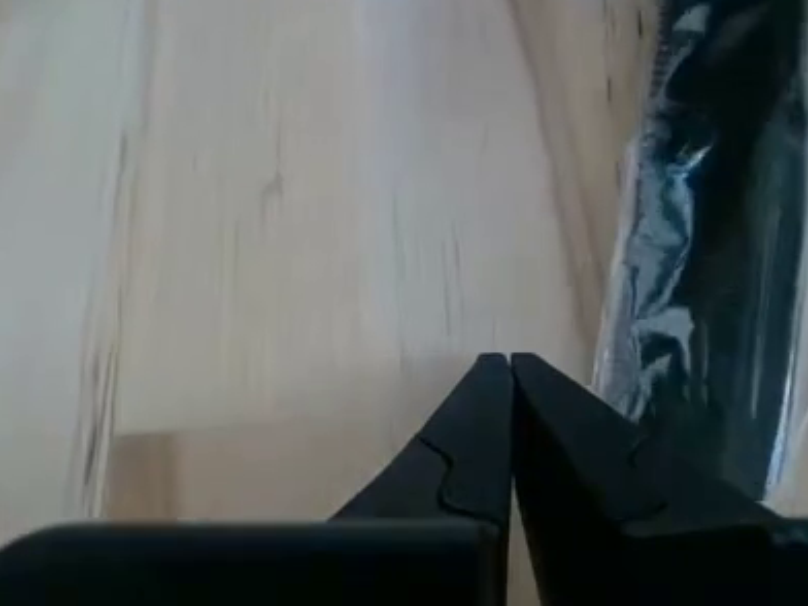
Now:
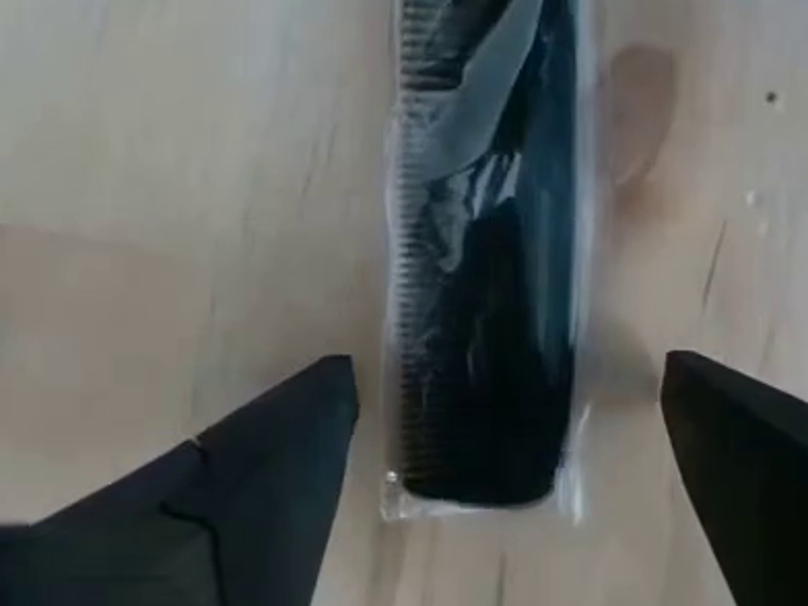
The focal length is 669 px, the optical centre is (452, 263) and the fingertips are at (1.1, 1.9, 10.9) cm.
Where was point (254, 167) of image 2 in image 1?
[394, 311]
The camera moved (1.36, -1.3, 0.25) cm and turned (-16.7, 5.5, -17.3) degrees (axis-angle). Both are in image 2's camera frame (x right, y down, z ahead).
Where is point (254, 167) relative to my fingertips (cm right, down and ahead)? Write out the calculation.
In image 1: (394, 311)
Lens distortion: small
Without the rotation = (394, 311) rotated by (16.7, -5.5, 17.3) degrees = (345, 85)
Parallax in x = 345 - 254 = 91 px
Pixels from centre = 345 - 452 = -107 px
Depth = (focal length * move right - pixels from centre * move ahead) / parallax = (669 * 1.36 - (-107) * 0.25) / 91 = (909.84 - (-26.75)) / 91 = 936.59 / 91 = 10.3 cm
Right of the camera = (x - centre x) * depth / focal length = (254 - 452) * 10.3 / 669 = -3.0 cm
Down from the camera = (y - centre y) * depth / focal length = (167 - 263) * 10.3 / 669 = -1.5 cm
Offset = (right, down, depth) - fingertips = (-3.0, -1.5, 10.3) - (1.1, 1.9, 10.9) = (-4.1, -3.4, -0.6) cm
If I closed now, would that point be between the fingertips? no
